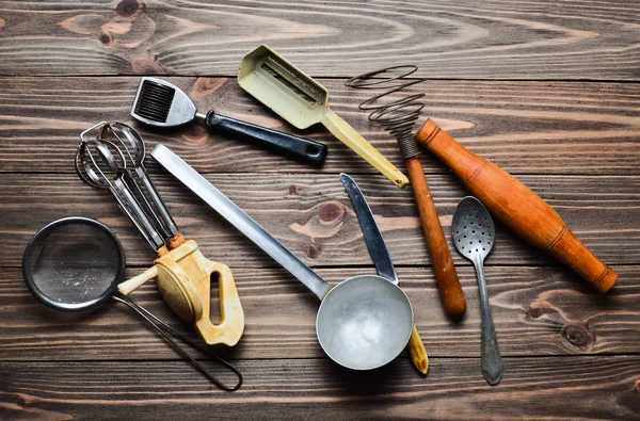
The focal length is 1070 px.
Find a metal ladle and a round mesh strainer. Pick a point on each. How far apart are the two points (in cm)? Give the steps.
Metal ladle: at (345, 307), depth: about 111.6 cm
Round mesh strainer: at (91, 278), depth: about 111.5 cm
Difference across the image: about 26.7 cm
Depth difference = 111.6 - 111.5 = 0.1 cm
Total distance = sqrt(difference across the image^2 + depth difference^2) = sqrt(26.7^2 + 0.1^2) = 26.7 cm
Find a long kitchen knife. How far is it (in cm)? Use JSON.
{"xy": [381, 260], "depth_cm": 111.7}
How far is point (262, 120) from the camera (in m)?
1.143
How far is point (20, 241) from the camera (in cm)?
112.1
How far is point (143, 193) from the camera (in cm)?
112.9
